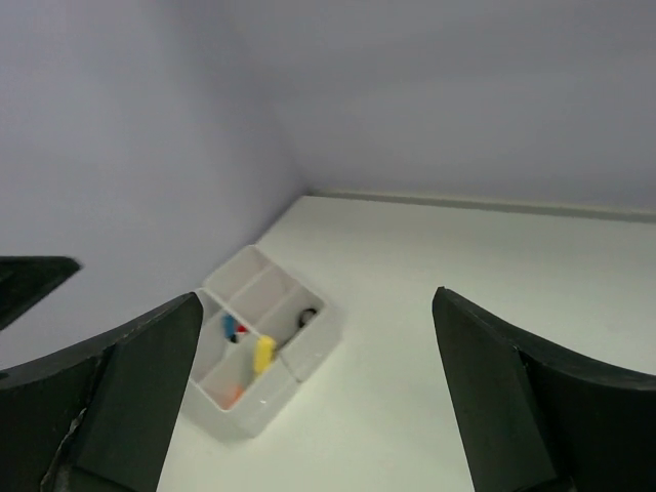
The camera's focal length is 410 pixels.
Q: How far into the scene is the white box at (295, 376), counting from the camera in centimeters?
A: 53.5
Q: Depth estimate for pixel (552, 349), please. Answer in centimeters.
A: 9.0
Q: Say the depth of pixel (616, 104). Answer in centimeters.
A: 51.1
